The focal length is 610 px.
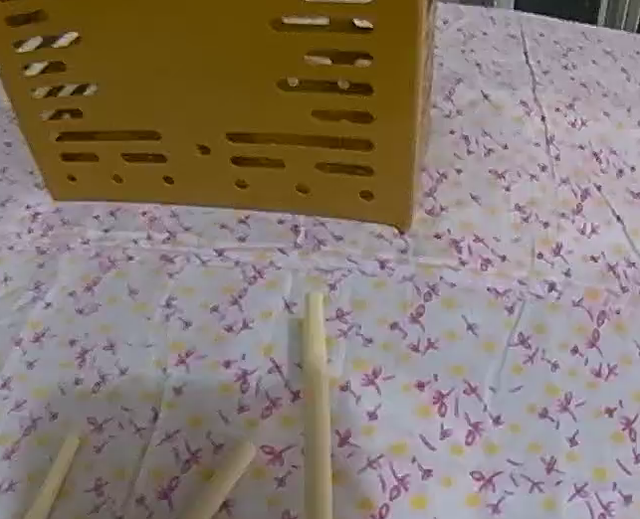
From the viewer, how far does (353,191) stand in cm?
21.2

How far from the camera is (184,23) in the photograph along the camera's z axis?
177 mm

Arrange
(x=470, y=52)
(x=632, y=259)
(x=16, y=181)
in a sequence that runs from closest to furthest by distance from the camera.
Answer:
1. (x=632, y=259)
2. (x=16, y=181)
3. (x=470, y=52)

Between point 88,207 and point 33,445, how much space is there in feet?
0.359

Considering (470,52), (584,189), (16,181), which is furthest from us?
(470,52)

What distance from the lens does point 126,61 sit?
19.1 cm

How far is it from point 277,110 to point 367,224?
0.053m

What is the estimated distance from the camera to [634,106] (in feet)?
0.878

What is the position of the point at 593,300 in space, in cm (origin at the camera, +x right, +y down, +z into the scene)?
(8.9, 1.0, 18.8)

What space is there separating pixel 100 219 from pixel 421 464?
15.6 cm

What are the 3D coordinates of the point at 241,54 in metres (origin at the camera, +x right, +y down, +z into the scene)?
(-0.023, -0.065, 0.182)

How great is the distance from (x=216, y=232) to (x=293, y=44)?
7.6cm

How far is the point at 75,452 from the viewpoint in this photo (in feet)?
0.523

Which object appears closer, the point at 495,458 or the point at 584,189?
the point at 495,458

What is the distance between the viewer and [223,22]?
0.574 ft

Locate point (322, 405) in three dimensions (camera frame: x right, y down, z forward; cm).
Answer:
(0.1, 3.7, 15.2)

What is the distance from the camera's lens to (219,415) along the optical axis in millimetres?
166

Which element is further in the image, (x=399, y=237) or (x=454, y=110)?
(x=454, y=110)

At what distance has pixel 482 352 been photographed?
17.6 centimetres

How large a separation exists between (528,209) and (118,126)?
15.1cm

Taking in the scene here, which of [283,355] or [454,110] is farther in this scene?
[454,110]

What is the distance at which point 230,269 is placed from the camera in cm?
20.5

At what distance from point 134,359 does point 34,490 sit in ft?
0.166
